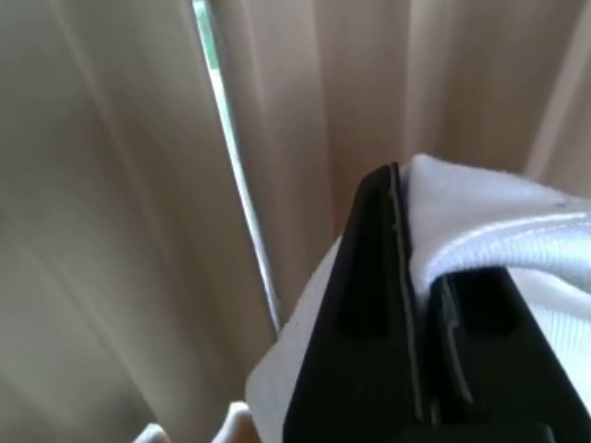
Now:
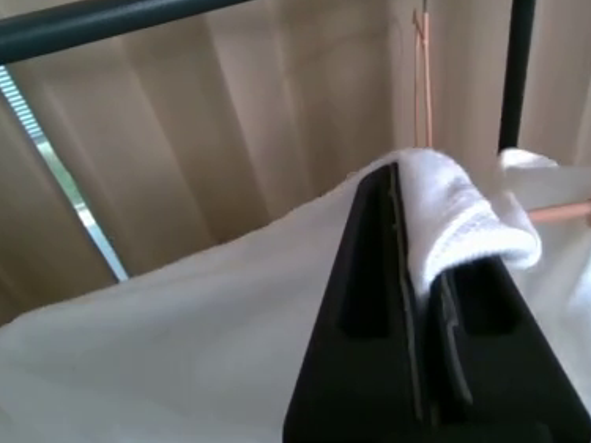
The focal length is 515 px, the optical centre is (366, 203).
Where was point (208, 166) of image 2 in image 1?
[359, 42]
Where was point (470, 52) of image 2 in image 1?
out of view
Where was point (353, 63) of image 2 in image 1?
out of view
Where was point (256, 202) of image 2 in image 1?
[395, 98]
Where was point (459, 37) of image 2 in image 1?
out of view
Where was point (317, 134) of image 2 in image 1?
[486, 33]
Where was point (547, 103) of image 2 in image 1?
out of view
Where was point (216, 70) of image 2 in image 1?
out of view
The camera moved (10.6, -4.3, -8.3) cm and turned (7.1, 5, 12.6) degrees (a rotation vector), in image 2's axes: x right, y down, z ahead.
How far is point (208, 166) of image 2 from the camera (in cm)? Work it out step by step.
Same point in image 1: (359, 42)
Lens distortion: small
Corrected for the turn = (359, 42) rotated by (-7.1, -5, -12.6) degrees = (288, 118)
Disparity in x = 288 - 208 = 80 px
Pixels from centre = 288 - 366 = -78 px
Depth = (focal length * move right - pixels from centre * move ahead) / disparity = (515 * 10.6 - (-78) * (-8.3)) / 80 = (5459 - 647.4) / 80 = 4811.6 / 80 = 60.1 cm
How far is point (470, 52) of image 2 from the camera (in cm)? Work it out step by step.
Same point in image 1: out of view, so can't triangulate
Depth by eye ≈ 68.3 cm
